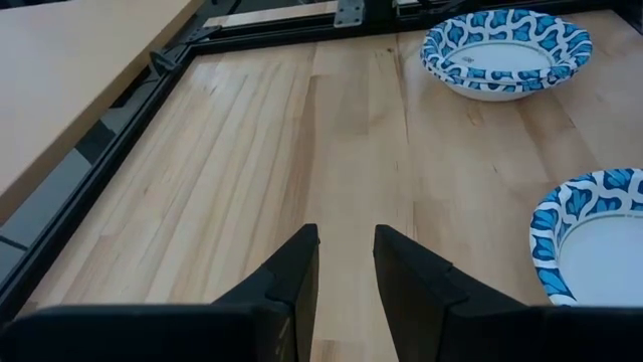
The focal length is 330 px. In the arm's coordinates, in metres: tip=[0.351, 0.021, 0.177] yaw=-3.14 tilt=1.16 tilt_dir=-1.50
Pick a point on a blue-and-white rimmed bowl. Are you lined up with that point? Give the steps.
Blue-and-white rimmed bowl: pixel (586, 227)
Spot straight below the gripper: below the image
Offset right in the image ≈ 0.187 m
Offset up in the image ≈ 0.106 m
Image right, in the arm's axes = (cos(yaw), sin(yaw)) = (cos(-3.14), sin(-3.14)) = (-1.000, -0.002)
Image up, in the arm's axes = (-sin(yaw), cos(yaw)) = (0.002, -1.000)
Move = offset right × image right + offset up × image up = 0.187 × (-1.000, -0.002) + 0.106 × (0.002, -1.000) = (-0.187, -0.106) m
Goal = tip + move = (0.351, 0.021) + (-0.187, -0.106) = (0.164, -0.085) m
Length of the move = √((-0.187)² + (-0.106)²) = 0.215 m
Lined up (within 0.02 m)? 0.215 ≥ 0.02, so no
